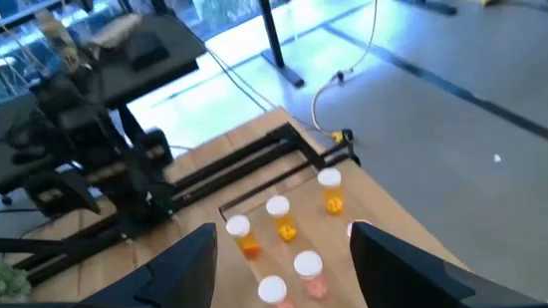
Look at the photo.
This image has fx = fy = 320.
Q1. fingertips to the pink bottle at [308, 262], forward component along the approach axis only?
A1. ~0.166 meters

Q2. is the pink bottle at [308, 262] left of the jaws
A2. nope

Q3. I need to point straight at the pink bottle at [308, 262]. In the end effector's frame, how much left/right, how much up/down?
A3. right: 0.037 meters, then down: 0.127 meters

